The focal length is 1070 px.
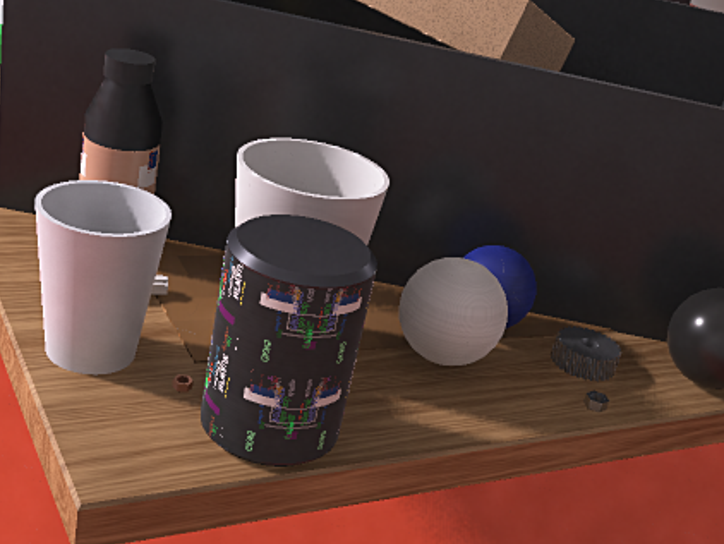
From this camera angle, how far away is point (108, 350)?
57.3 cm

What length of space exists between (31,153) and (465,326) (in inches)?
12.55

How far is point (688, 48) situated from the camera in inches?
41.72

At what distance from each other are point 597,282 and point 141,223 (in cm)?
32.4

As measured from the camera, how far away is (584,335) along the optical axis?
27.72 inches

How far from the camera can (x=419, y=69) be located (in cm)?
68.3

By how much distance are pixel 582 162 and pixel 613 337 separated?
13.0cm

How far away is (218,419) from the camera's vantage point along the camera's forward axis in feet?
1.748

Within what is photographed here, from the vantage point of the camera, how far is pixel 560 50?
91.2 cm

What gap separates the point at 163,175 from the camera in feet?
2.369

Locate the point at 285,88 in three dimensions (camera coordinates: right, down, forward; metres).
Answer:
(-0.049, -0.118, 0.692)

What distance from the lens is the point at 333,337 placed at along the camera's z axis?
1.664ft

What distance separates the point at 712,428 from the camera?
686 mm

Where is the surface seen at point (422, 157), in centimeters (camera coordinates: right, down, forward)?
(4.0, -7.6, 70.7)

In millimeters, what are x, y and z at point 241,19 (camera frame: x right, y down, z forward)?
(-76, -158, 675)
